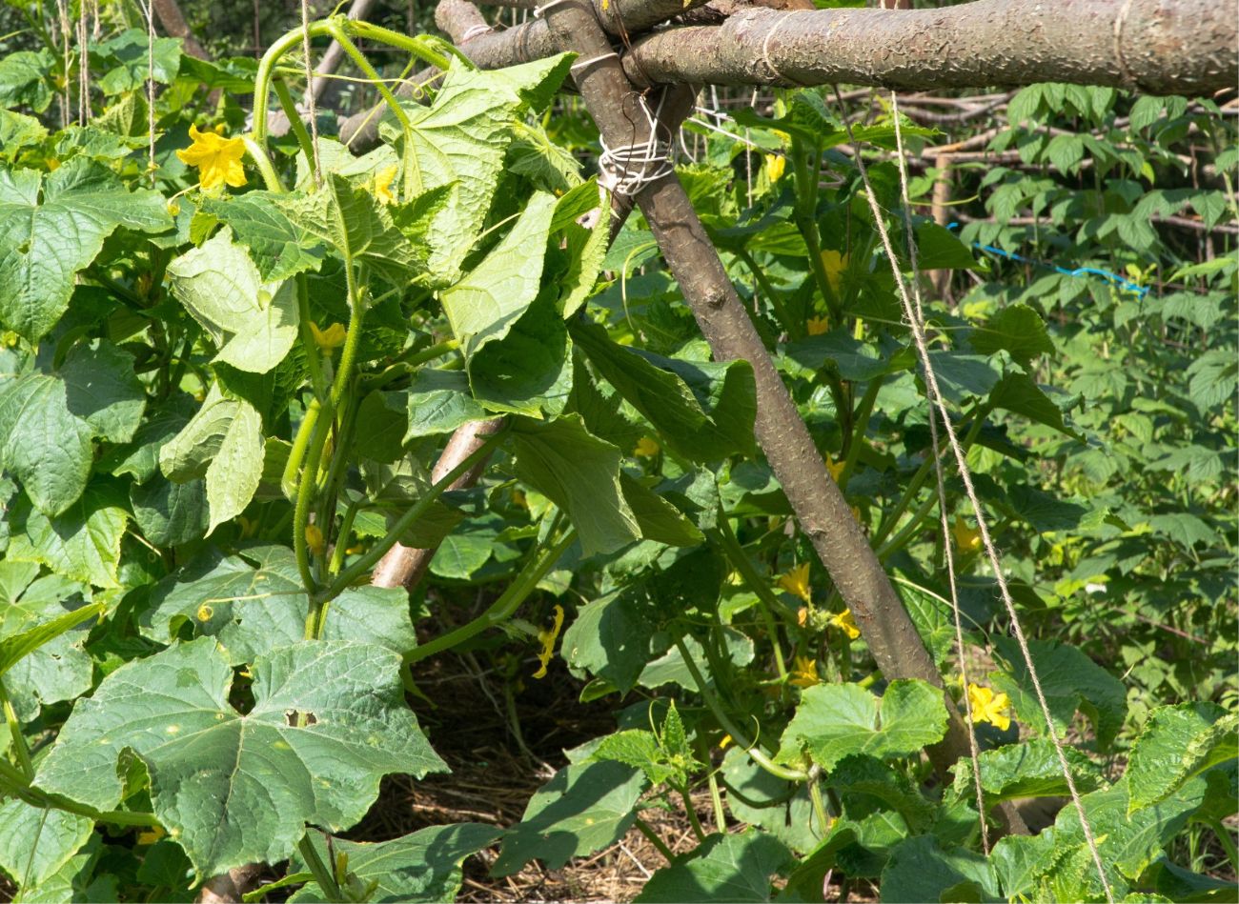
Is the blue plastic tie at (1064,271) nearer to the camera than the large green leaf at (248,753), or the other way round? The large green leaf is closer.
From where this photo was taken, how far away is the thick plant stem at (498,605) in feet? I'd estimate 4.5 feet.
